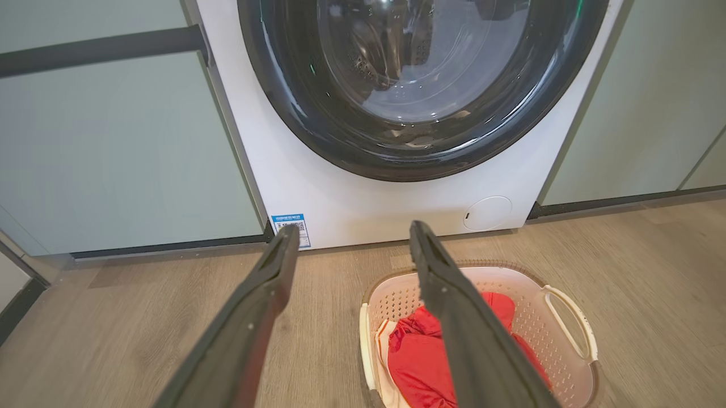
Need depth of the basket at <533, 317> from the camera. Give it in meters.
That's 0.43m.
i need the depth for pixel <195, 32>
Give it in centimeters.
Maybe 36cm.
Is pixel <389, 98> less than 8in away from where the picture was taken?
no
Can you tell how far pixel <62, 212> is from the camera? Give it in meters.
Estimated at 0.53m.
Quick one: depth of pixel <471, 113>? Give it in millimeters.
451mm.
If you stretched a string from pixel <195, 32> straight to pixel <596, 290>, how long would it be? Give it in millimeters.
Roughly 859mm in a straight line.
